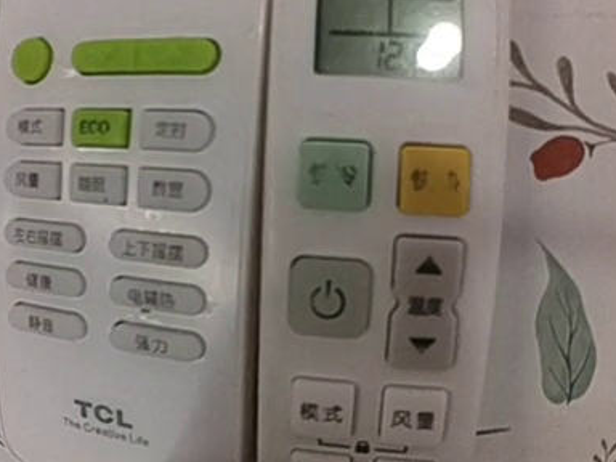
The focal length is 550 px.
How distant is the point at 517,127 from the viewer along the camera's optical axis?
91 mm

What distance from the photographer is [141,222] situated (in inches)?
3.44

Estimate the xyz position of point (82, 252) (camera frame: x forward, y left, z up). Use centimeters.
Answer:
(8.9, 3.9, -0.4)

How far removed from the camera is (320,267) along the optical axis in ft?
0.261

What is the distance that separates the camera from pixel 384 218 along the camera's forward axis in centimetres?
7.7

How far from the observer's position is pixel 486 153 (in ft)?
0.243

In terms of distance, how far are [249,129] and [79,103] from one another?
0.031 metres

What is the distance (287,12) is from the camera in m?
0.077

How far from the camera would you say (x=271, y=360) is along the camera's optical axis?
0.083 meters

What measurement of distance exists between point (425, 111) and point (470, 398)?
4.3cm

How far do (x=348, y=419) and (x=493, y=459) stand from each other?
39 mm

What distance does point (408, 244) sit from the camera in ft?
0.252

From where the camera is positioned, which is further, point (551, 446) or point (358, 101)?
point (551, 446)

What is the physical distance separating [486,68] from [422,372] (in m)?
0.045

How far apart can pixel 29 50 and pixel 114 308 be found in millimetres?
49

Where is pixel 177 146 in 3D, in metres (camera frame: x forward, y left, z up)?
(0.084, 0.020, 0.013)

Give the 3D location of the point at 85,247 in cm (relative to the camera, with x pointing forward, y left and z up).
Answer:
(8.9, 3.8, -0.3)

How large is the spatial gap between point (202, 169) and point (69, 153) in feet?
0.083

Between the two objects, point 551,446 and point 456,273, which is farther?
point 551,446

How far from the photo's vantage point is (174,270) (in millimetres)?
87
